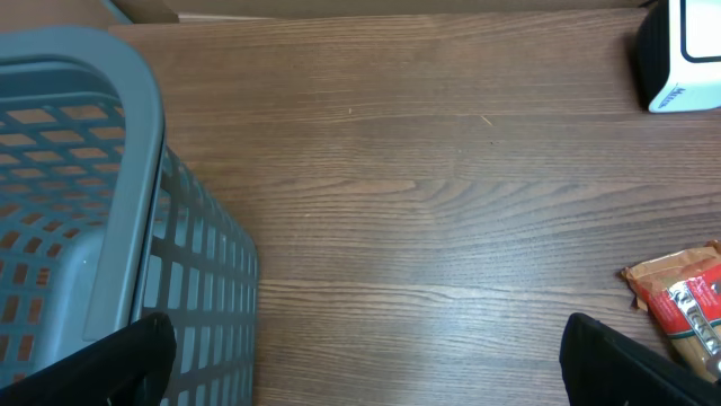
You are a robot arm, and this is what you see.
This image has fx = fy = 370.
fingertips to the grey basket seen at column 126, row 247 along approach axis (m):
0.055
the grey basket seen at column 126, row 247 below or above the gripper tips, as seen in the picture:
above
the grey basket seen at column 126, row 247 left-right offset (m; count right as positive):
-0.096
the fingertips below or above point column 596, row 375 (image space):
above
